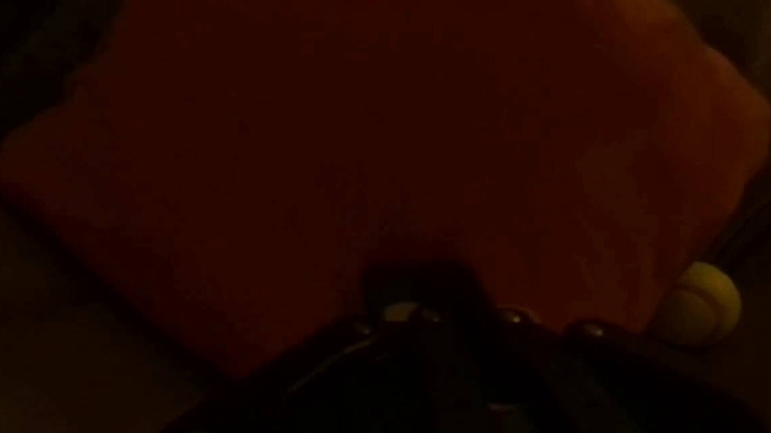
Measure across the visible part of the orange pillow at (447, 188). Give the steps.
Real size ≈ 45.8 cm
Edges: (3, 188), (743, 188)
Size in pixels = 743 − 3 = 740 px
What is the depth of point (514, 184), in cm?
26.5
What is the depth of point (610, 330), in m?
0.119
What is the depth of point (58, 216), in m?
0.308
